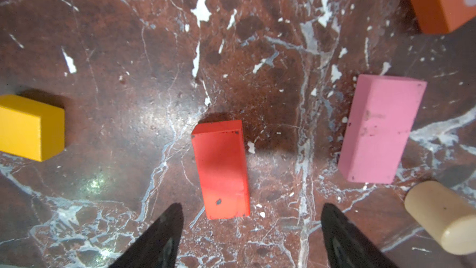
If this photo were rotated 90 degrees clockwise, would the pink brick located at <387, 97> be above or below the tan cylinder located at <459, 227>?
Above

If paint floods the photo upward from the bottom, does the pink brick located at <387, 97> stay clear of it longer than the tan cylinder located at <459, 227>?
Yes

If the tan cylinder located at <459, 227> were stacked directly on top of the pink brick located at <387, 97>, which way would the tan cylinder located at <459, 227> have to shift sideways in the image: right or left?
Left

